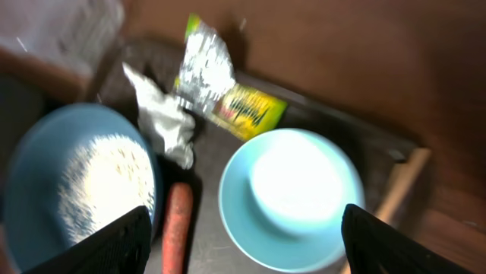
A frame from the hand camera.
how much do i slide the jaws over and up or down so they're lined up on the light-blue bowl seen at (289,252)
A rough figure will do.
Right: 2 inches, down: 4 inches.
What's the approach-axis offset to the foil wrapper seen at (206,81) from the fingertips? A rough figure will do.
8 inches.
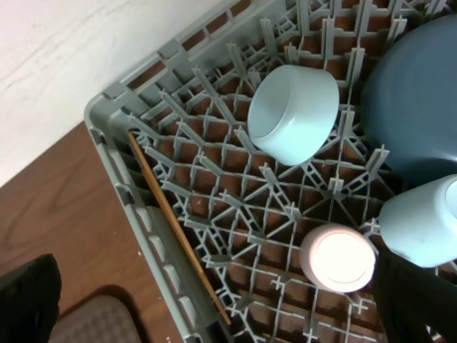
how much do i slide the jaws over and up or down so they're lined up on the grey rack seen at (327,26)
A rough figure will do.
Right: 5 inches, up: 2 inches.
What's the approach-axis offset to the grey rack from the fingertips? A rough figure will do.
14 inches.
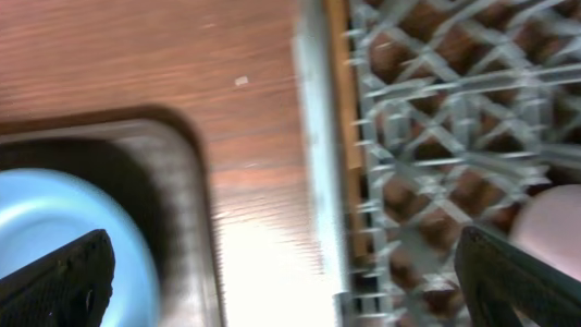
What's the approach-axis offset to the light-blue bowl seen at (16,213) from the fingertips? A rough figure will do.
7 inches.
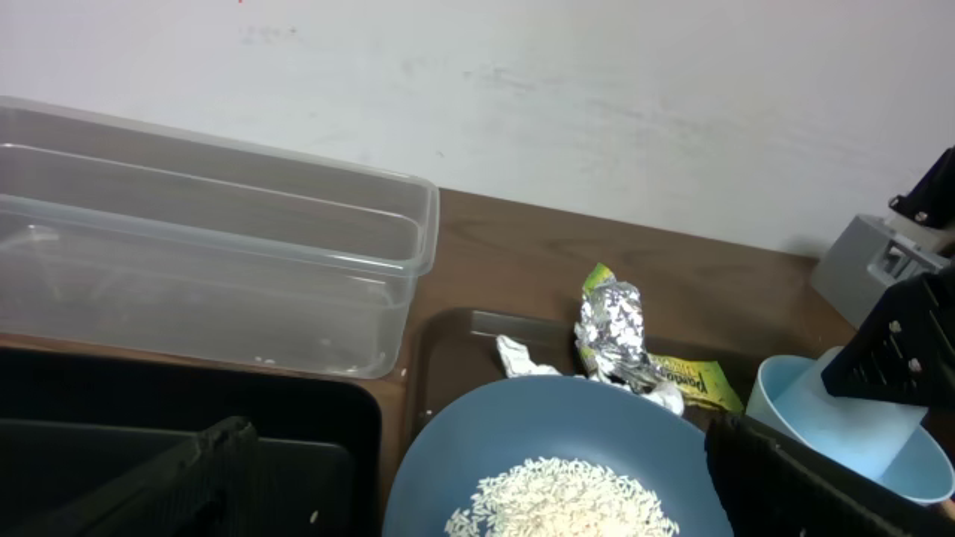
What's the approach-axis offset to the foil wrapper seen at (612,345) from the fingertips? A rough figure will do.
9 inches.
